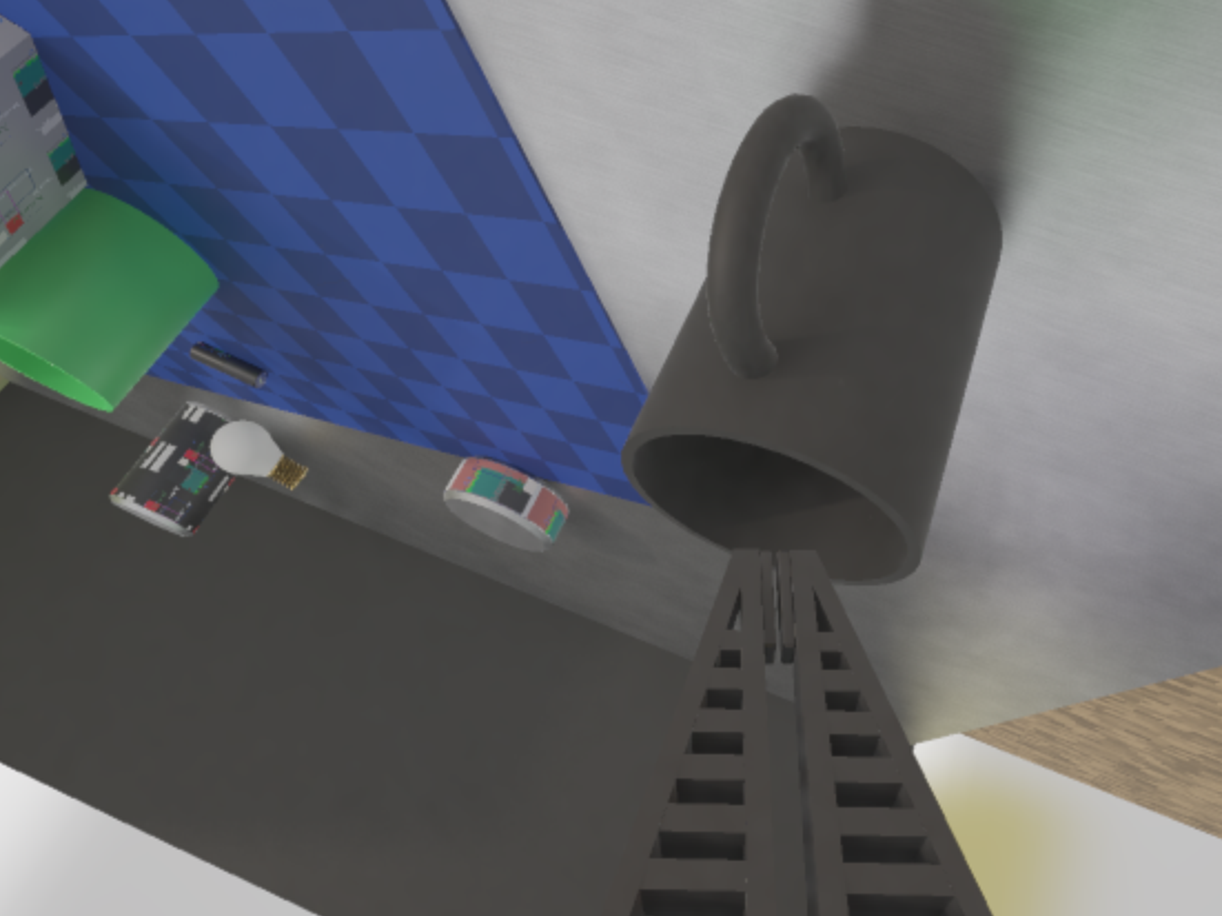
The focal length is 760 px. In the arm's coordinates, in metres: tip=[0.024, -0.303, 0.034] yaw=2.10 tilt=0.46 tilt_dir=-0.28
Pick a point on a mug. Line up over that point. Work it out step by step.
Mug: pixel (837, 353)
Where the gripper would land: (932, 115)
Gap right in the picture ≈ -0.002 m
Gap up in the picture ≈ -0.008 m
Picture right, in the arm's axes = (cos(yaw), sin(yaw)) = (cos(2.10), sin(2.10)) = (-0.505, 0.863)
Picture up, in the arm's axes = (-sin(yaw), cos(yaw)) = (-0.863, -0.505)
Move = gap right × picture right + gap up × picture up = -0.002 × (-0.505, 0.863) + (-0.008) × (-0.863, -0.505) = (0.008, 0.002) m
Goal = tip + move = (0.024, -0.303) + (0.008, 0.002) = (0.032, -0.301) m
Length of the move = √(0.008² + 0.002²) = 0.008 m
Lined up before moving (within 0.02 m)? 0.008 < 0.02, so yes
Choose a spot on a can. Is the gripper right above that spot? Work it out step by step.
Can: pixel (506, 502)
Where the gripper would land: (932, 115)
Gap right in the picture ≈ -0.193 m
Gap up in the picture ≈ -0.342 m
Picture right, in the arm's axes = (cos(yaw), sin(yaw)) = (cos(2.10), sin(2.10)) = (-0.505, 0.863)
Picture up, in the arm's axes = (-sin(yaw), cos(yaw)) = (-0.863, -0.505)
Move = gap right × picture right + gap up × picture up = -0.193 × (-0.505, 0.863) + (-0.342) × (-0.863, -0.505) = (0.393, 0.006) m
Goal = tip + move = (0.024, -0.303) + (0.393, 0.006) = (0.417, -0.297) m
Length of the move = √(0.393² + 0.006²) = 0.393 m
Lined up (within 0.02 m)? 0.393 ≥ 0.02, so no
